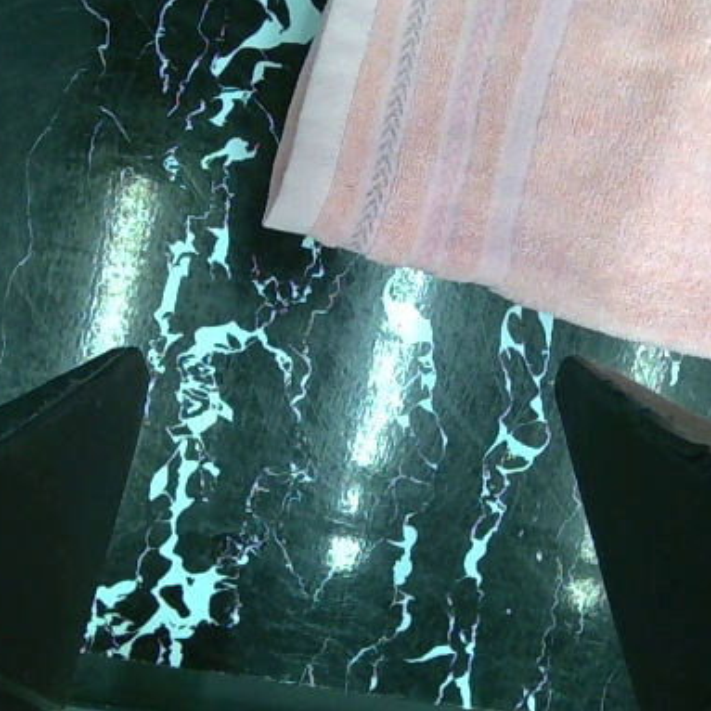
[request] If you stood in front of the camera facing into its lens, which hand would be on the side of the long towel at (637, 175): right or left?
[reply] Left.
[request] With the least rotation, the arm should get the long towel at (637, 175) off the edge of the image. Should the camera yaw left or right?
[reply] Left.
